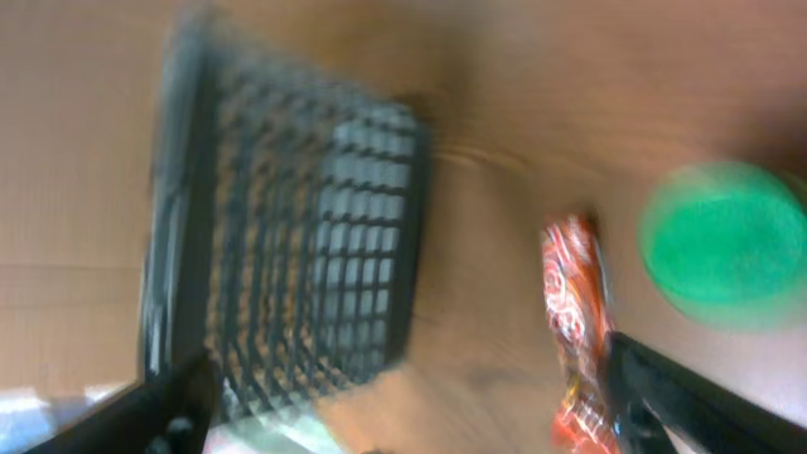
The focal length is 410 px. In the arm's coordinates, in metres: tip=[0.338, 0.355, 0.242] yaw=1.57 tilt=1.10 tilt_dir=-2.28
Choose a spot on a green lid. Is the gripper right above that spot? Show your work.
Green lid: at (724, 225)
Where the gripper would land: (763, 335)
Gap right in the image ≈ 0.017 m (measured in the arm's xy plane; from this camera angle, the point appears left of the landing spot)
Gap up in the image ≈ 0.051 m
Image right, in the arm's axes = (cos(yaw), sin(yaw)) = (cos(1.57), sin(1.57)) = (0.001, 1.000)
Image up, in the arm's axes = (-sin(yaw), cos(yaw)) = (-1.000, 0.001)
Move = gap right × image right + gap up × image up = 0.017 × (0.001, 1.000) + 0.051 × (-1.000, 0.001) = (-0.051, 0.017) m
New position = tip + move = (0.338, 0.355) + (-0.051, 0.017) = (0.287, 0.372) m
Distance to move = √((-0.051)² + 0.017²) = 0.054 m
Lined up (within 0.02 m)? 0.054 ≥ 0.02, so no
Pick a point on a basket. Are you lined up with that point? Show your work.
Basket: at (293, 158)
Where the gripper would land: (763, 335)
Gap right in the image ≈ -0.269 m
Gap up in the image ≈ 0.148 m
Image right, in the arm's axes = (cos(yaw), sin(yaw)) = (cos(1.57), sin(1.57)) = (0.001, 1.000)
Image up, in the arm's axes = (-sin(yaw), cos(yaw)) = (-1.000, 0.001)
Move = gap right × image right + gap up × image up = -0.269 × (0.001, 1.000) + 0.148 × (-1.000, 0.001) = (-0.148, -0.269) m
New position = tip + move = (0.338, 0.355) + (-0.148, -0.269) = (0.190, 0.086) m
Distance to move = √((-0.148)² + (-0.269)²) = 0.307 m
Lined up (within 0.02 m)? 0.307 ≥ 0.02, so no
